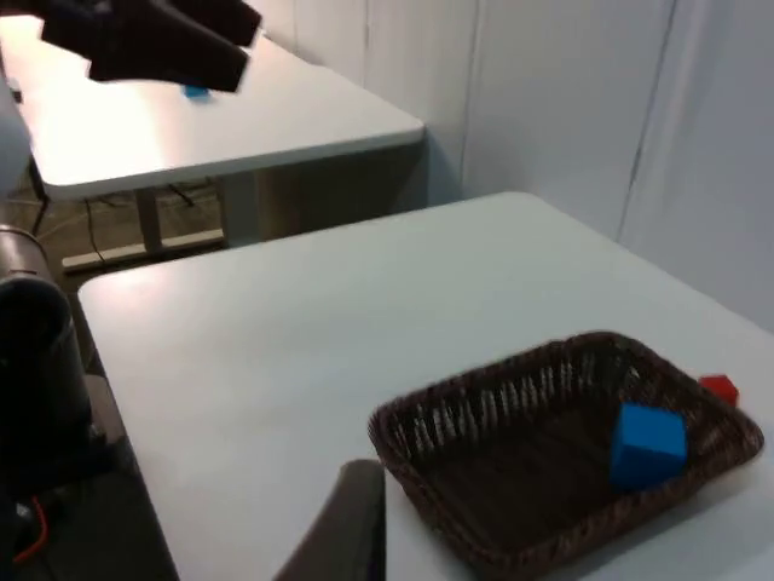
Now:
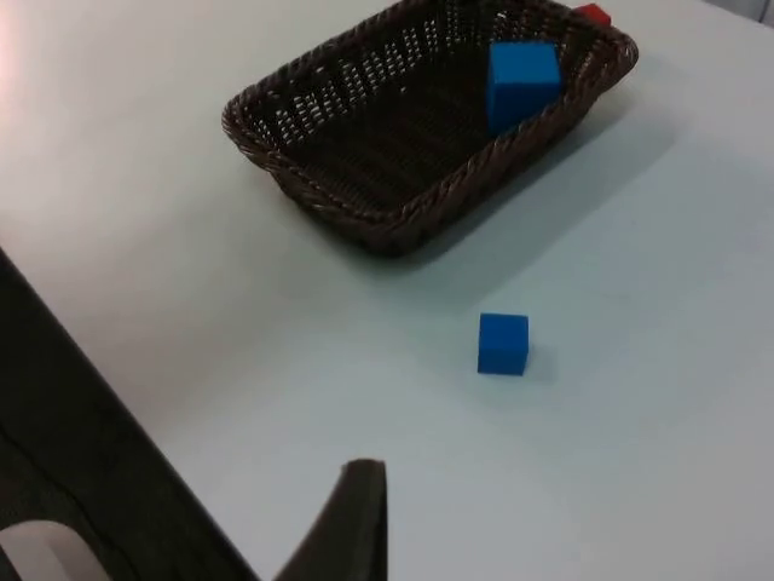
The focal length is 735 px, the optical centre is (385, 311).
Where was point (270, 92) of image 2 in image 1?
[416, 404]
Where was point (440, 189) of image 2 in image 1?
[560, 541]
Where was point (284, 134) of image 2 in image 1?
[419, 444]
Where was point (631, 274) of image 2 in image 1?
out of view
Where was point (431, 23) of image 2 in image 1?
[567, 366]
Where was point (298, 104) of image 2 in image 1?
[436, 418]
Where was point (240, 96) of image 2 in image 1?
[388, 405]
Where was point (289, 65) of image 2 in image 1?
[437, 386]
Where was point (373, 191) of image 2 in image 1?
[490, 517]
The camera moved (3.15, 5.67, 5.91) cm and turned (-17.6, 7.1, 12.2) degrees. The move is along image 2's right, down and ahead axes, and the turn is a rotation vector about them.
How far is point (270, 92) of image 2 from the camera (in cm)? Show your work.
Same point in image 1: (416, 404)
Lens distortion: small
Corrected for the turn = (416, 404) rotated by (17.6, -7.1, -12.2) degrees = (319, 179)
Disparity in y = 179 - 92 = 87 px
Pixels from centre = 179 - 311 = -132 px
Depth = (focal length × move down - pixels from centre × move ahead) / disparity = (735 × 5.67 - (-132) × 5.91) / 87 = (4167.45 - (-780.12)) / 87 = 4947.57 / 87 = 56.9 cm
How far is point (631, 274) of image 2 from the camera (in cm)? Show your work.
Same point in image 1: out of view, so can't triangulate
Depth ≈ 51.2 cm
